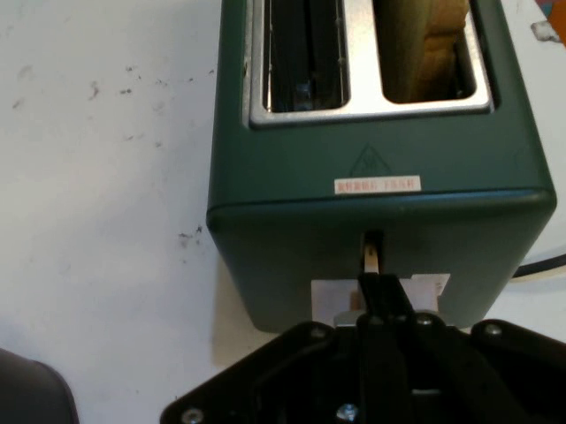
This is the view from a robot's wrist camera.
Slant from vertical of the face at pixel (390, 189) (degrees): 80
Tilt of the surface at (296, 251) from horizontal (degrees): 89
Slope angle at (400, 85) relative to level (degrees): 82
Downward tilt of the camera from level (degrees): 61
